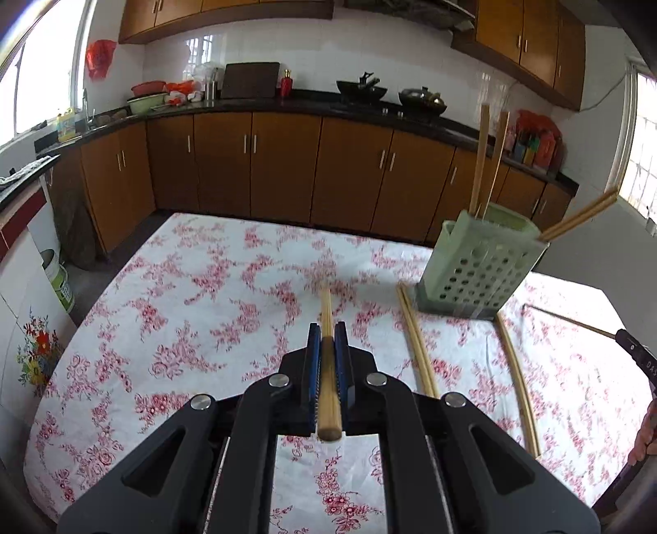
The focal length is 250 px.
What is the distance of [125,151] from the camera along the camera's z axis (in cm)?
100.3

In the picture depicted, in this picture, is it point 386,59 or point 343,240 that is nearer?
point 343,240

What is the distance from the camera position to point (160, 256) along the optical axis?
12.08 inches

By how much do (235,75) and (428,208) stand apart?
1.619 m

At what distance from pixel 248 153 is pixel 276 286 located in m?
1.223

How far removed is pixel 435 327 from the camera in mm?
287

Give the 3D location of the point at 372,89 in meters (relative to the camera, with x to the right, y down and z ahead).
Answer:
(0.247, -0.980, 1.134)

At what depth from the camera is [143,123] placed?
107.4 centimetres

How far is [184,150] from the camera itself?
1233 millimetres

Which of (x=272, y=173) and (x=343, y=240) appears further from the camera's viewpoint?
(x=272, y=173)

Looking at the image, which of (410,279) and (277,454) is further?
(410,279)

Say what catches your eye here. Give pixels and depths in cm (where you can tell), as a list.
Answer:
- green perforated utensil holder (478, 272): 25.5 cm
- wooden chopstick (325, 311)
- floral tablecloth (198, 328): 23.6 cm

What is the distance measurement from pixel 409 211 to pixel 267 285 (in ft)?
4.345

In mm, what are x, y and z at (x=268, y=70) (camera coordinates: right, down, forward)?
(-412, -1372, 1342)

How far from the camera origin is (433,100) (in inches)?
45.65

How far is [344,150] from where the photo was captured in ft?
4.083

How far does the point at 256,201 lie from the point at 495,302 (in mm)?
1414

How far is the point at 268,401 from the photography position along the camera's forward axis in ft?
0.211
